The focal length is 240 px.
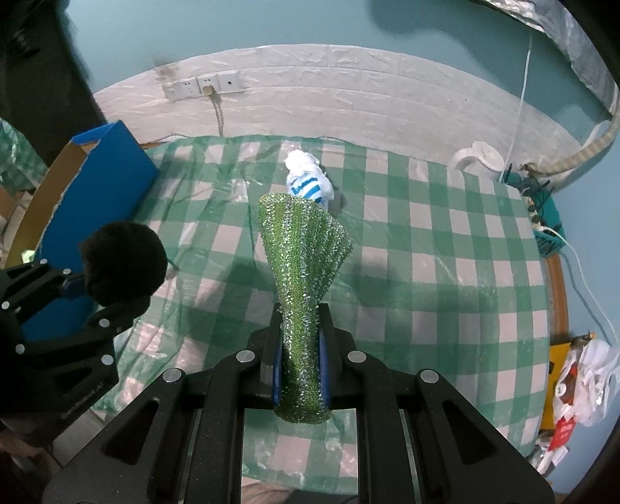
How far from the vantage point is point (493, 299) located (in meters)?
0.22

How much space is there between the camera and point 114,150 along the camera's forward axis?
0.22 meters

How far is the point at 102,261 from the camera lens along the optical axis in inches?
4.48

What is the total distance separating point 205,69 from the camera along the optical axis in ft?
1.94

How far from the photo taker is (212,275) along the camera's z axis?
0.26 meters

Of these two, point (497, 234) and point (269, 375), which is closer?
point (269, 375)

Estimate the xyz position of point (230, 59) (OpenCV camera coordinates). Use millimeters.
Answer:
(-220, -608, 557)

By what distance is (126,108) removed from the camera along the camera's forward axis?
73.8 centimetres

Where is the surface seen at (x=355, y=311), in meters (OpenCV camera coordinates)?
(0.057, 0.062, 0.237)

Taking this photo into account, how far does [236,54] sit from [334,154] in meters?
0.59

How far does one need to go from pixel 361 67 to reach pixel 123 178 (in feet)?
2.15

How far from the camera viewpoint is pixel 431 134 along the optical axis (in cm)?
65.5

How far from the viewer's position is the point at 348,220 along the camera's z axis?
0.28 metres

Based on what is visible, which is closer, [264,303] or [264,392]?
[264,392]

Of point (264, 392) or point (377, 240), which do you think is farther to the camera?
point (377, 240)

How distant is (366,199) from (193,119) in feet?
2.85
